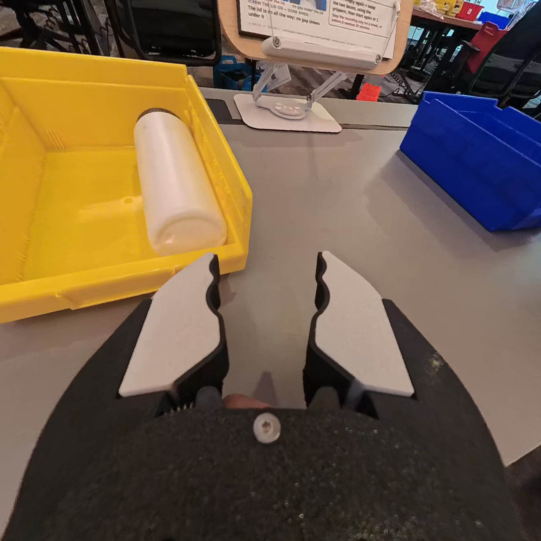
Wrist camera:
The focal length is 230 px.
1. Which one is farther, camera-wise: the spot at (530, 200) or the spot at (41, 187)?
spot at (530, 200)
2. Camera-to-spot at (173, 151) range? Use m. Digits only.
0.238
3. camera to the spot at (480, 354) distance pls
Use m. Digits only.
0.239
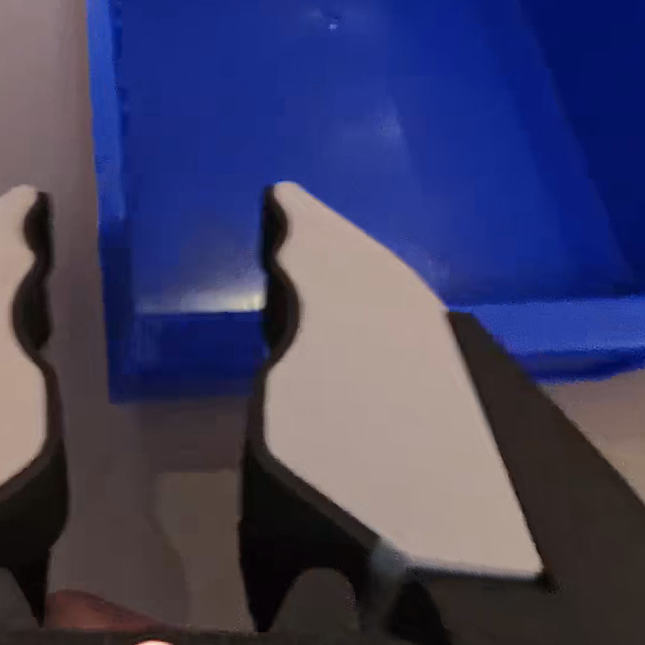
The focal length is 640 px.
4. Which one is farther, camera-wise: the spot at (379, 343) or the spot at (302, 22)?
spot at (302, 22)
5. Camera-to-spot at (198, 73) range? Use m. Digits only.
0.224
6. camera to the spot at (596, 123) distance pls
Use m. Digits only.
0.270
